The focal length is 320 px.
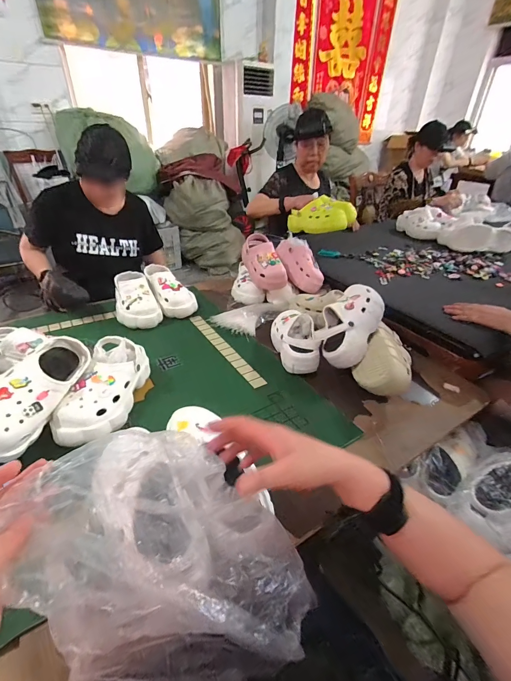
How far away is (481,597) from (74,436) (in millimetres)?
624

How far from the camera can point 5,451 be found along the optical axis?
514mm

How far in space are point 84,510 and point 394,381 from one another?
2.011 ft

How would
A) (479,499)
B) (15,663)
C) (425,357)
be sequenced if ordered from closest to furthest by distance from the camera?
(15,663), (479,499), (425,357)

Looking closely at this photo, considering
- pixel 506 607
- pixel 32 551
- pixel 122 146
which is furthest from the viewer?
pixel 122 146

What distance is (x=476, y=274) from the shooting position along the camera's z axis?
1281mm

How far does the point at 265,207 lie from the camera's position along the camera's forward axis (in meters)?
1.57

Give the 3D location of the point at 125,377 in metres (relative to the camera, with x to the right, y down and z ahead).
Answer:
(-0.275, 0.077, 0.674)

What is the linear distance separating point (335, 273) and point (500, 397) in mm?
699

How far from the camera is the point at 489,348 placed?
971 millimetres

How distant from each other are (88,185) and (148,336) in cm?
62.2

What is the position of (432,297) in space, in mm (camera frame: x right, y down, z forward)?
(666, -161, 1199)

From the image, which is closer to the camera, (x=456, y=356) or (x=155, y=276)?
(x=456, y=356)

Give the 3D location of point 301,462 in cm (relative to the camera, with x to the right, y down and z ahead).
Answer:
(4.7, 12.6, 32.7)

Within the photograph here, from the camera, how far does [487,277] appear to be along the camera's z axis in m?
1.26

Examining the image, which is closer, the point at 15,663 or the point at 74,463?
the point at 74,463

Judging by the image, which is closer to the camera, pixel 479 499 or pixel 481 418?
pixel 479 499

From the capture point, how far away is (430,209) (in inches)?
71.95

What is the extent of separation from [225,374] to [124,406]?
0.872 ft

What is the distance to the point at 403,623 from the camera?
0.57m

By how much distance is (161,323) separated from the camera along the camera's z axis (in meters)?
1.02

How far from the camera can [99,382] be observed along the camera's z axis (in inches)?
25.34

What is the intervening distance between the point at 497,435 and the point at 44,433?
4.021 feet
